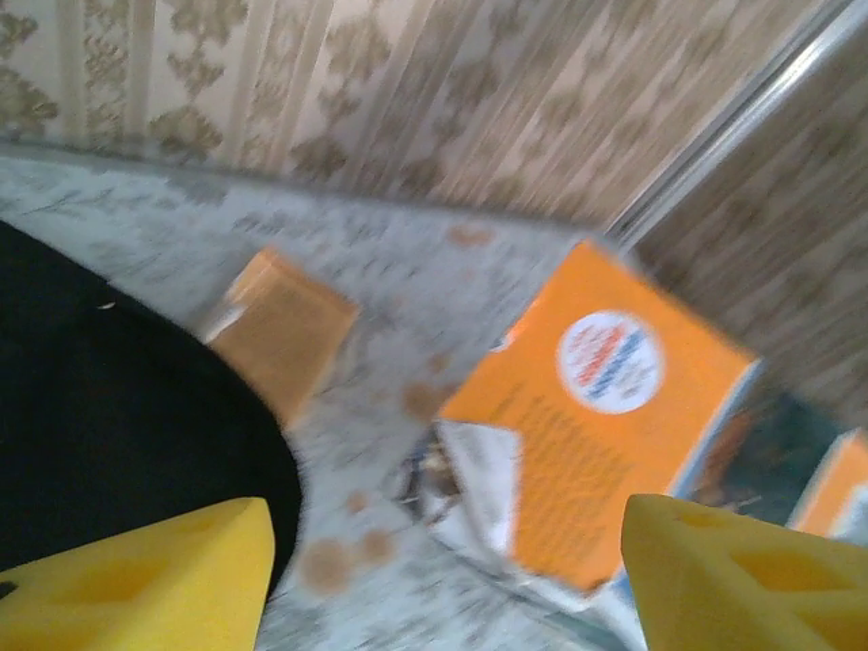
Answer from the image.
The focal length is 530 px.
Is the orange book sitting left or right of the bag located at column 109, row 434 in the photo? Right
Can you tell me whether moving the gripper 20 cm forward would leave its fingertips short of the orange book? Nope
